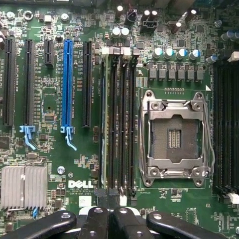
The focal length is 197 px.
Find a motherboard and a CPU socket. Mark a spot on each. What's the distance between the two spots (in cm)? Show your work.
Motherboard: at (50, 99), depth: about 21.2 cm
CPU socket: at (172, 135), depth: about 21.3 cm
Gap across the image: about 13.9 cm
Depth gap = 21.3 - 21.2 = 0.1 cm
Straight-line distance = sqrt(gap across the image^2 + depth gap^2) = sqrt(13.9^2 + 0.1^2) = 13.9 cm
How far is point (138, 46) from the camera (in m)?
0.216
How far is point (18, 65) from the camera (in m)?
0.212
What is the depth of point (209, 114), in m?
0.217
